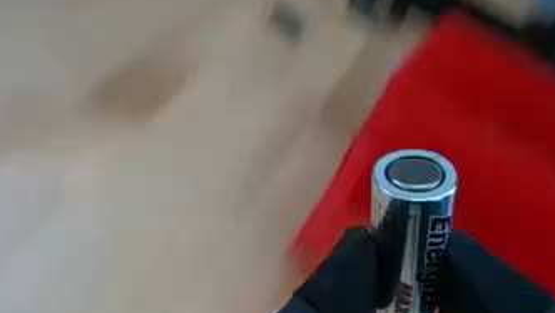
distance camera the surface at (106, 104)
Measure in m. 0.394
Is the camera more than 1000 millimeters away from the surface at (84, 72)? no
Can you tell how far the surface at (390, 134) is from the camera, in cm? 33.9
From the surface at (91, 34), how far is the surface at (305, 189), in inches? 8.1
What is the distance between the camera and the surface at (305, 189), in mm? 387
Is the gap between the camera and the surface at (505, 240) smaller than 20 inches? yes
